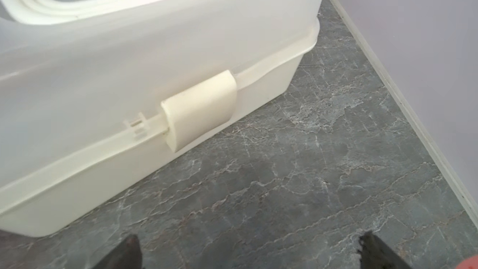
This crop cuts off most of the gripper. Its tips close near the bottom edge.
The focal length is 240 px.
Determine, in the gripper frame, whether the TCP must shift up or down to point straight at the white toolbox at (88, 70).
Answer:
up
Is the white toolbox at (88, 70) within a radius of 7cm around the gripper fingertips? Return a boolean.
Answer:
false
